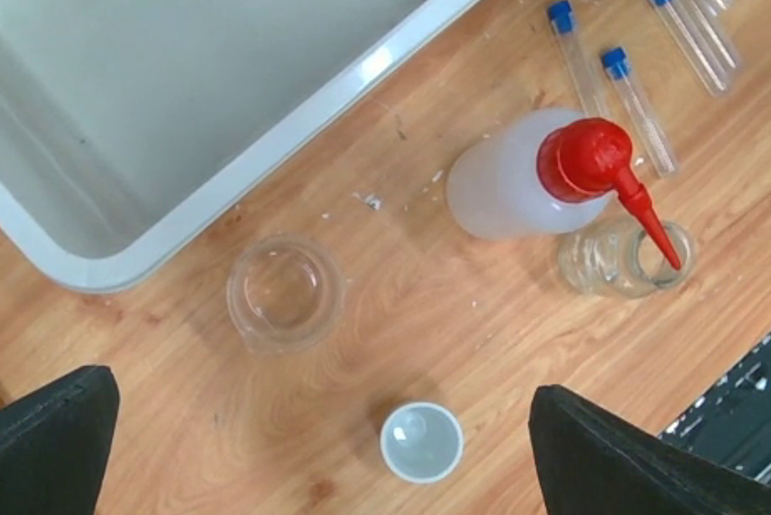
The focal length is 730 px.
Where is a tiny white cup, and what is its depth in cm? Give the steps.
Location: (421, 433)
Endpoints: (381, 442), (463, 442)
Span in pixels = 463 − 381 = 82 px
Actual span ≈ 4.5 cm
Depth = focal length × actual span / span in pixels = 730 × 4.5 / 82 = 40.1 cm
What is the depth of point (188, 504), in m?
0.423
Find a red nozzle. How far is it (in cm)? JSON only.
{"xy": [584, 155], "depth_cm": 28.7}
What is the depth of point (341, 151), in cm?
42.3
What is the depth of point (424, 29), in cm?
27.7
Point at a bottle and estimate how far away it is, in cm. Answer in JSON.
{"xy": [533, 176], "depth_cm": 31.8}
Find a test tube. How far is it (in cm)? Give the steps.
Location: (614, 59)
Endpoints: (610, 51), (670, 175)
Span in pixels = √((670 − 610)² + (175 − 51)²) = 138 px
Actual span ≈ 8.3 cm
Depth = focal length × actual span / span in pixels = 730 × 8.3 / 138 = 43.9 cm
